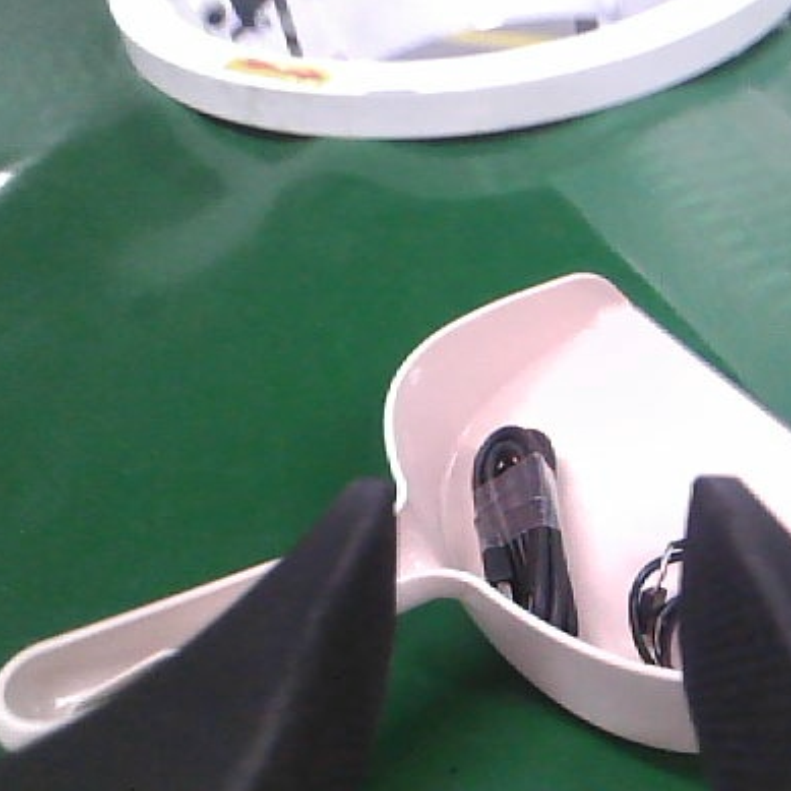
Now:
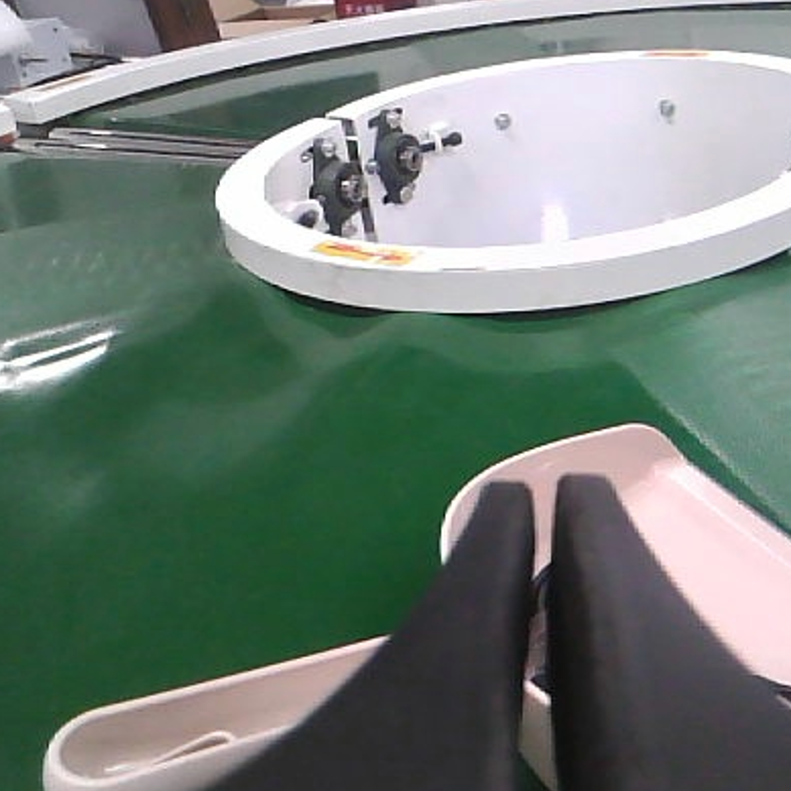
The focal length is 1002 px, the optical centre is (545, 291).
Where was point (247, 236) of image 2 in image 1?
[150, 51]
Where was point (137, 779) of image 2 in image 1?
hidden
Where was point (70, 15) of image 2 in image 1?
out of view
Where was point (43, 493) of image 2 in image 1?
out of view
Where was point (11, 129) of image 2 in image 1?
out of view
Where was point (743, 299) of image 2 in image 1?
[687, 114]
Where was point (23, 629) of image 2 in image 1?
out of view
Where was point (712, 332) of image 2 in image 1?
[656, 154]
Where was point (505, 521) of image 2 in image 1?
on the gripper
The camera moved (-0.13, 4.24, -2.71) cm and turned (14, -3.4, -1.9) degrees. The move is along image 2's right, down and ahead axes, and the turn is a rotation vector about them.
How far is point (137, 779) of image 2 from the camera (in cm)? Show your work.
In image 1: hidden, so can't triangulate
Estimated depth: about 25.7 cm
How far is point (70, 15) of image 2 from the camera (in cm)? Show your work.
In image 1: out of view, so can't triangulate
Estimated depth: about 202.7 cm
